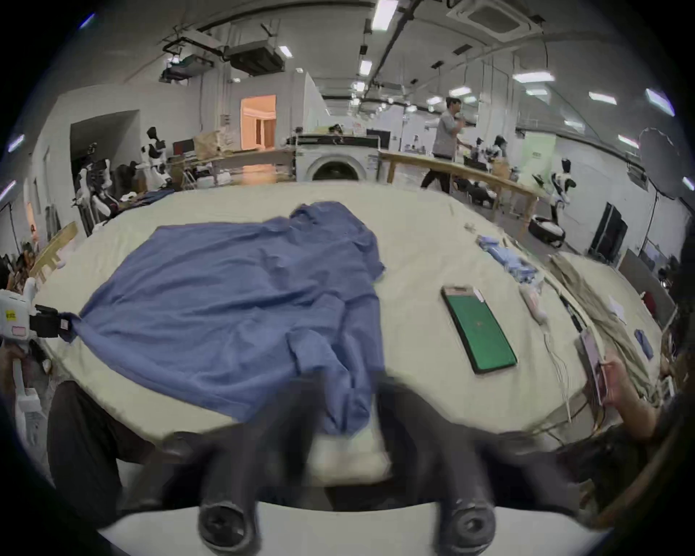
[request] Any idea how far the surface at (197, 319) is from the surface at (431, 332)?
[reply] 31.7 centimeters
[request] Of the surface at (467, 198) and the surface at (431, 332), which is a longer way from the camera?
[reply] the surface at (467, 198)
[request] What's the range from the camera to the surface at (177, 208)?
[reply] 64.3 centimeters
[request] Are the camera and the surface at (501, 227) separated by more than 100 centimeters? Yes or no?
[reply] yes
